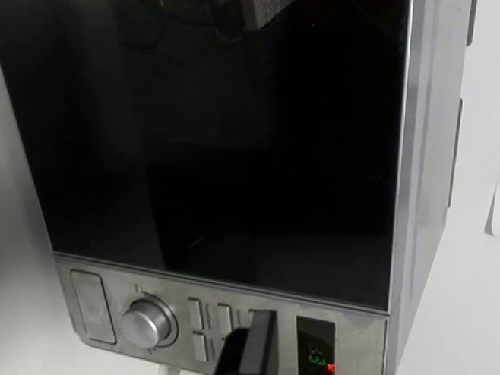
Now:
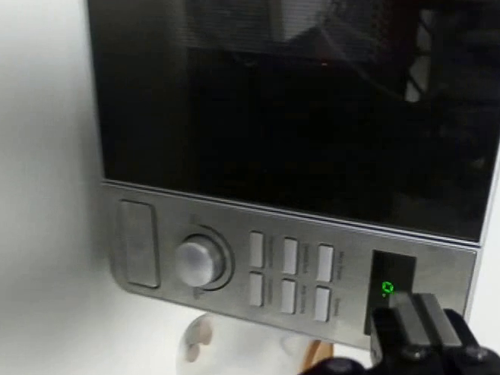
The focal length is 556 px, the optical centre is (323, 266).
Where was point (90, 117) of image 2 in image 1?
[34, 187]
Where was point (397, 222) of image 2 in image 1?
[313, 291]
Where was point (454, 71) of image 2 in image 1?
[346, 165]
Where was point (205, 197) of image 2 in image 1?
[143, 268]
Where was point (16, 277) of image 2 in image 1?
out of view
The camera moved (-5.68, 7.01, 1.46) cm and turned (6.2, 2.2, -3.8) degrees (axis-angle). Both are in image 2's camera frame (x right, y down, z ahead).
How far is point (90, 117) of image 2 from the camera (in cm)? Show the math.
Match in image 1: (34, 187)
Lens distortion: small
Without the rotation = (34, 187) rotated by (-6.2, -2.2, 3.8) degrees = (14, 227)
Parallax in y = 227 - 117 = 110 px
Pixels from centre = 227 - 266 = -39 px
Depth = (focal length × move down - pixels from centre × move ahead) / parallax = (556 × 7.01 - (-39) × 1.46) / 110 = (3897.56 - (-56.94)) / 110 = 3954.5 / 110 = 36.0 cm
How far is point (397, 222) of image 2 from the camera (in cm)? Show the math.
Match in image 1: (313, 291)
Lens distortion: small
Without the rotation = (313, 291) rotated by (-6.2, -2.2, 3.8) degrees = (288, 350)
Parallax in y = 350 - 222 = 128 px
Pixels from centre = 350 - 266 = 84 px
Depth = (focal length × move down - pixels from centre × move ahead) / parallax = (556 × 7.01 - 84 × 1.46) / 128 = (3897.56 - 122.64) / 128 = 3774.92 / 128 = 29.5 cm
